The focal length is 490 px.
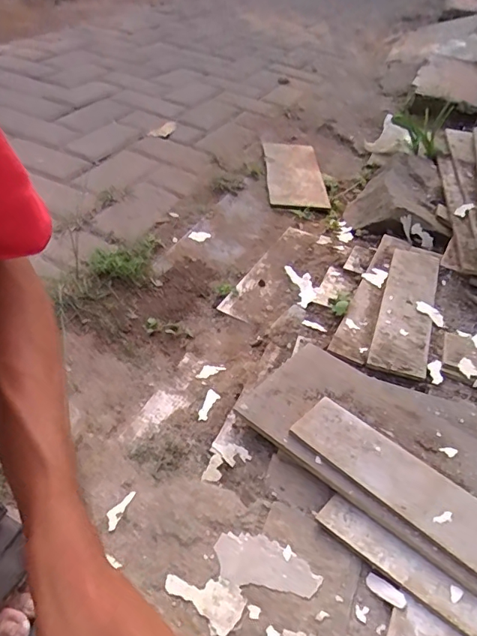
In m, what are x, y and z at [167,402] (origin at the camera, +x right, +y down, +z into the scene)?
(-0.090, 0.108, 0.625)

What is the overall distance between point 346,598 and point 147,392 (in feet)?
1.083

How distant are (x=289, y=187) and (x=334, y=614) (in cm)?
88.1

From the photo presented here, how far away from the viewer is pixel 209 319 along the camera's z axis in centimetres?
75.8

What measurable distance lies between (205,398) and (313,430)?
0.508 feet

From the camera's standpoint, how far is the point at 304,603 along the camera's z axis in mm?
435

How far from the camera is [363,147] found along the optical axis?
4.320ft

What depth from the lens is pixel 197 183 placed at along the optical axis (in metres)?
1.092

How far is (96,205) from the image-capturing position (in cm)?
93.8

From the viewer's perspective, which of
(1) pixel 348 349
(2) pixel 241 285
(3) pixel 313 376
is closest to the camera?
(3) pixel 313 376

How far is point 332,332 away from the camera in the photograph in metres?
0.722

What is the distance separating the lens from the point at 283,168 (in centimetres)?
117.6

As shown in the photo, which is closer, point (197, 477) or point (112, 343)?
point (197, 477)

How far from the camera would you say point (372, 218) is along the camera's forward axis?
957 millimetres

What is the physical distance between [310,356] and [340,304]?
0.140 meters

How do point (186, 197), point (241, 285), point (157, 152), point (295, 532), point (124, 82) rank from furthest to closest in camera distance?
point (124, 82)
point (157, 152)
point (186, 197)
point (241, 285)
point (295, 532)

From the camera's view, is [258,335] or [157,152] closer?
[258,335]

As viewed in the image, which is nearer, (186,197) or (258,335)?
(258,335)

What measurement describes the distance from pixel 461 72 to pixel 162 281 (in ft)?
4.615

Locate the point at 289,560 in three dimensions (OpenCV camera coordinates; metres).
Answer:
(0.048, 0.230, 0.465)

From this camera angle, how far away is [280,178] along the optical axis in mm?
1125

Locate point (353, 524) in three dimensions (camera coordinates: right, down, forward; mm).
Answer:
(114, 205, 485)

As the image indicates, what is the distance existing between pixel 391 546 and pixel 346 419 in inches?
5.35
